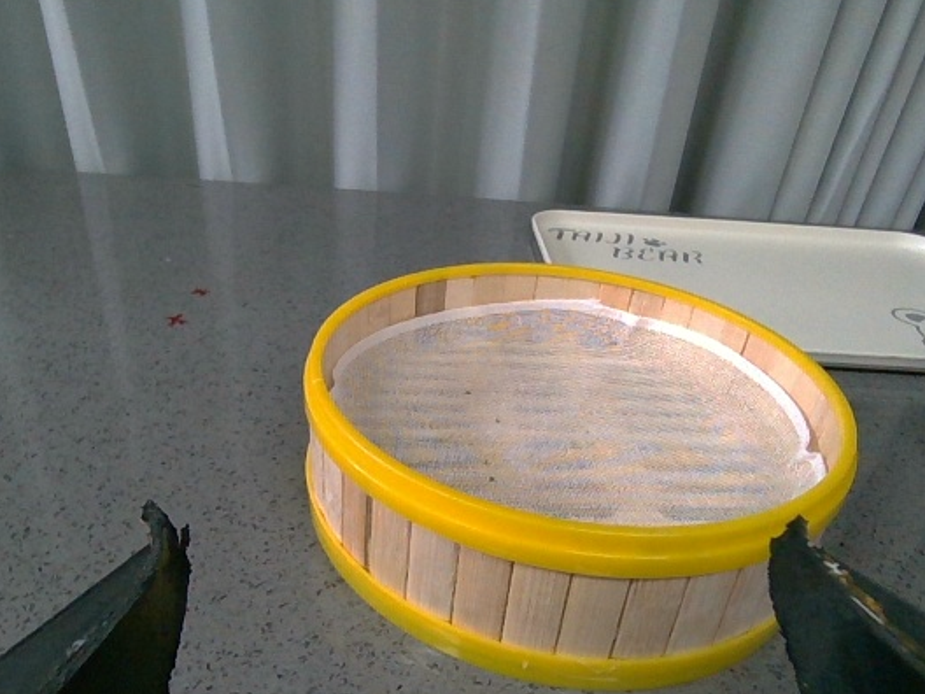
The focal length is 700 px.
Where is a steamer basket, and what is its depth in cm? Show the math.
Position in the image: (528, 594)
Edges: (311, 425), (823, 527)
Size in the image = √((823 − 311)² + (527 − 425)²) = 522 px
True size ≈ 17.3 cm
Distance from the camera = focal length × true size / size in the image = 700 × 17.3 / 522 = 23.2 cm
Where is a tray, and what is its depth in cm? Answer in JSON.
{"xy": [871, 312], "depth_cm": 53.3}
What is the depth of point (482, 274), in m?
0.374
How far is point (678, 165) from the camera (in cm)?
72.8
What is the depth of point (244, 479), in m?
0.320
